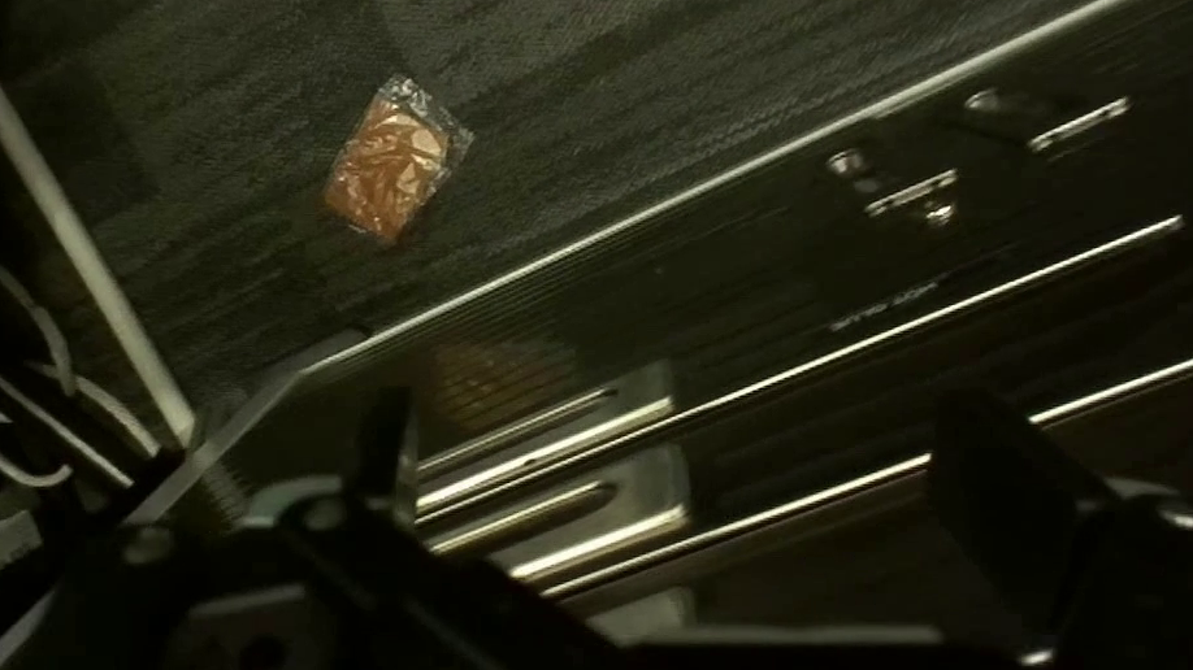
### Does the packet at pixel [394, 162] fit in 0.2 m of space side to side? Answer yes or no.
yes

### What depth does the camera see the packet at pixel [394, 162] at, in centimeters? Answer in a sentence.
Relative to the camera, the packet at pixel [394, 162] sits at a depth of 118.1 cm.

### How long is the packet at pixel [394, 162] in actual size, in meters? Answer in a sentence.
The actual length of the packet at pixel [394, 162] is close to 0.187 m.

